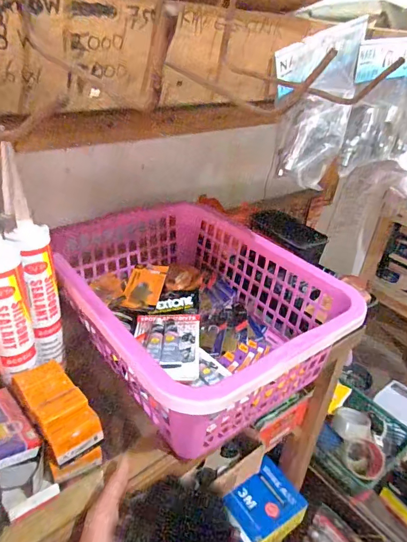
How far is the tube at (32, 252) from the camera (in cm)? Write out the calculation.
Opposite edges: (1, 143), (62, 363)
True size ~ 27.7 cm
Size in pixels = sqrt((62 - 1)**2 + (363 - 143)**2) = 228 px
Focal length ~ 400 px
Depth = focal length * true size / size in pixels = 400 * 27.7 / 228 = 48.6 cm
